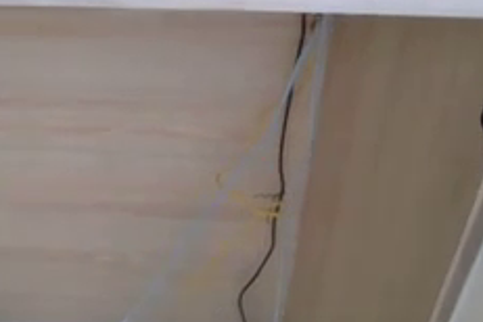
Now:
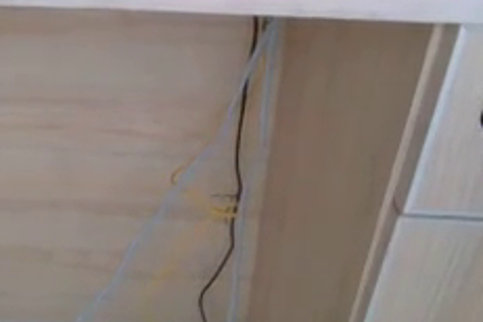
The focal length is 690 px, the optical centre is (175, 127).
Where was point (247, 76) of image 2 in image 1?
[295, 76]
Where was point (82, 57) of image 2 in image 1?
[128, 59]
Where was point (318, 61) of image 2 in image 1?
[382, 60]
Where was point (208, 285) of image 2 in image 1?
[247, 285]
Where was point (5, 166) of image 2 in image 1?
[47, 169]
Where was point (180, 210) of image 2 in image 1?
[223, 210]
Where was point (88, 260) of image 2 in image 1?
[128, 262]
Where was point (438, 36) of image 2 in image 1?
out of view
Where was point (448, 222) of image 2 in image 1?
out of view
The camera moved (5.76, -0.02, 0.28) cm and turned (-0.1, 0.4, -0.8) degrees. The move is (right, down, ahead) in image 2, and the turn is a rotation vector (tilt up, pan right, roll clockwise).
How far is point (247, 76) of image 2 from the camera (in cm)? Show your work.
In image 1: (295, 76)
Lens distortion: small
With the camera's turn undone = (295, 76) rotated by (0.1, -0.4, 0.8) degrees = (291, 76)
Disparity in x = 291 - 247 = 44 px
Pixels from centre = 291 - 175 = 116 px
Depth = (focal length * move right - pixels from centre * move ahead) / disparity = (690 * 5.76 - 116 * 0.28) / 44 = (3974.4 - 32.48) / 44 = 3941.92 / 44 = 89.6 cm
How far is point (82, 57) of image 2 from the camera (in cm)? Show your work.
In image 1: (128, 59)
Lens distortion: small
With the camera's turn undone = (128, 59) rotated by (0.1, -0.4, 0.8) degrees = (124, 57)
Disparity in x = 124 - 82 = 42 px
Pixels from centre = 124 - 175 = -51 px
Depth = (focal length * move right - pixels from centre * move ahead) / disparity = (690 * 5.76 - (-51) * 0.28) / 42 = (3974.4 - (-14.28)) / 42 = 3988.68 / 42 = 95.0 cm
